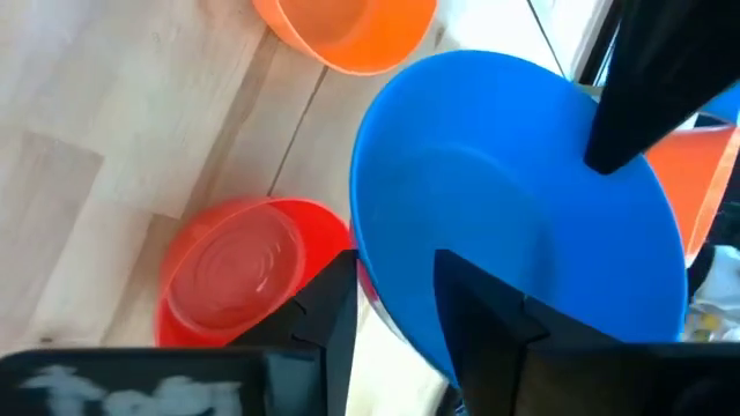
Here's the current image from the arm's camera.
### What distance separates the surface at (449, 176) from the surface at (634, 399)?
~121 mm

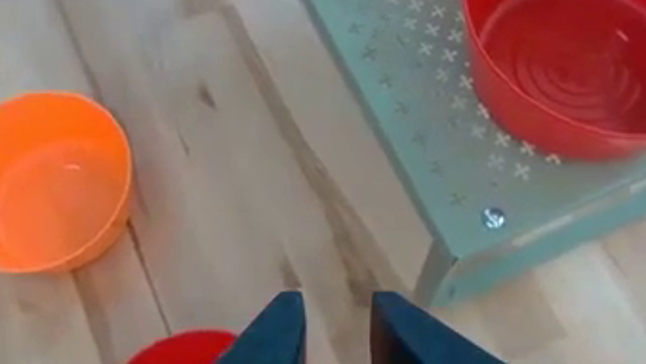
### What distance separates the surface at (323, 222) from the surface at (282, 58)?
~131 mm

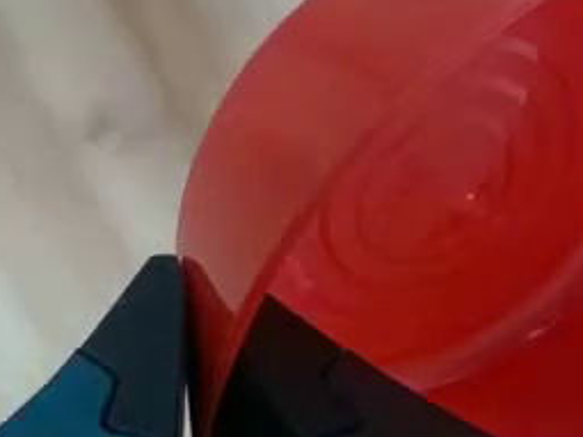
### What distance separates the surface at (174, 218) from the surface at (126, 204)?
~18 mm

